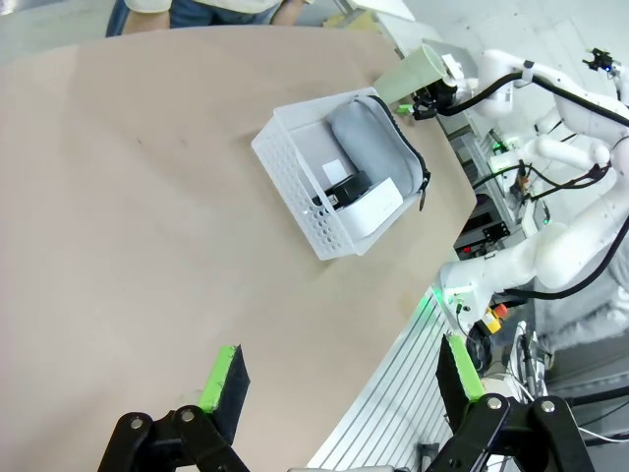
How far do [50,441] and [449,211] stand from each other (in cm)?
88.4

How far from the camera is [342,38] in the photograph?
764 mm

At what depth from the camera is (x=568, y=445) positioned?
0.213 ft

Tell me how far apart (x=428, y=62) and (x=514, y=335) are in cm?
92.5

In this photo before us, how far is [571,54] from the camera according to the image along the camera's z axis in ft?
5.993

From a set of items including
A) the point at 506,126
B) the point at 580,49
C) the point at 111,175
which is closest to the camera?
the point at 111,175

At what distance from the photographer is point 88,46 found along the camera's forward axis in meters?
0.341

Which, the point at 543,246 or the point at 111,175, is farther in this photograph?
the point at 543,246

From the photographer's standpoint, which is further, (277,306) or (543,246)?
(543,246)

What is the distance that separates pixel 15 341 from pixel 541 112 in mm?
3053

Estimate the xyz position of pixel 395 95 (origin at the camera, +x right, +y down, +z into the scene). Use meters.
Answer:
(0.186, -0.335, 0.762)

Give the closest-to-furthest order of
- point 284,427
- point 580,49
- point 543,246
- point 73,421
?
1. point 73,421
2. point 284,427
3. point 543,246
4. point 580,49

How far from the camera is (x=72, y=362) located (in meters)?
0.256

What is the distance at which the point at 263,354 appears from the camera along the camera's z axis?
0.396 metres

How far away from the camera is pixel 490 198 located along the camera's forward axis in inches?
71.93

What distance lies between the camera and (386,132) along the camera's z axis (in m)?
0.567

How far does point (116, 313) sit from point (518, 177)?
2421mm

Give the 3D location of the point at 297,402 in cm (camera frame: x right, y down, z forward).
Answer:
(-2.1, 19.6, 40.3)

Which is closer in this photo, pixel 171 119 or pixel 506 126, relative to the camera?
pixel 171 119

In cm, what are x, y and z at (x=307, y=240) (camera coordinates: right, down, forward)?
(-1.0, -0.1, 49.5)

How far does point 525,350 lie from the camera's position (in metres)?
1.065

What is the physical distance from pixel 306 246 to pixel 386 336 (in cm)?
20.1

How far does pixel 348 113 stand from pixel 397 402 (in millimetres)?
609
